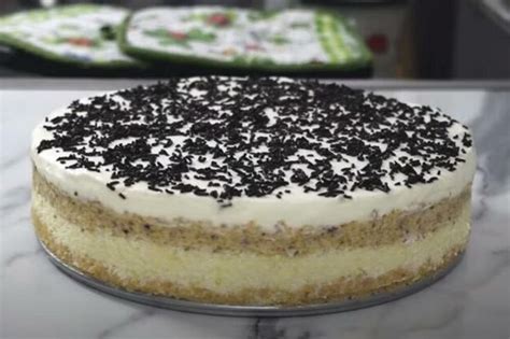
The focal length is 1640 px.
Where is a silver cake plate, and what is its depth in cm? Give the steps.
Location: (246, 310)
Edge pixels: (50, 258), (453, 268)
Size in the image = √((453 − 50)² + (268 − 258)²) = 403 px
Actual size ≈ 21.9 cm
Depth = focal length × actual size ÷ size in the image = 1640 × 21.9 ÷ 403 = 89.1 cm
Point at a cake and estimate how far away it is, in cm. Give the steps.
Location: (251, 189)
Edge pixels: (34, 186), (467, 196)
Size in the image = √((467 − 34)² + (196 − 186)²) = 433 px
Actual size ≈ 24.3 cm
Depth = focal length × actual size ÷ size in the image = 1640 × 24.3 ÷ 433 = 92.0 cm
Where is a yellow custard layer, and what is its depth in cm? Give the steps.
Location: (249, 264)
Edge pixels: (48, 235), (462, 248)
Size in the image = √((462 − 48)² + (248 − 235)²) = 414 px
Actual size ≈ 22.6 cm
Depth = focal length × actual size ÷ size in the image = 1640 × 22.6 ÷ 414 = 89.5 cm
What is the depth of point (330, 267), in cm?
89.3
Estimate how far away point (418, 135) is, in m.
1.000
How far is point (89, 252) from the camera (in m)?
0.919
